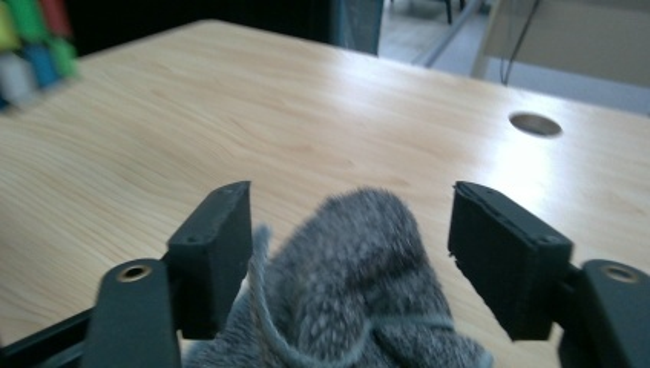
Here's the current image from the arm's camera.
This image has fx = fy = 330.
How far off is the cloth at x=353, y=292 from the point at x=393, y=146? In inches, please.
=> Straight line: 7.6 in.
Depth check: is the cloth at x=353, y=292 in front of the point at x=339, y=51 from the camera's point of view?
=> yep
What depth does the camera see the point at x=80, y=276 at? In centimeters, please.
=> It's 19.7 cm away.
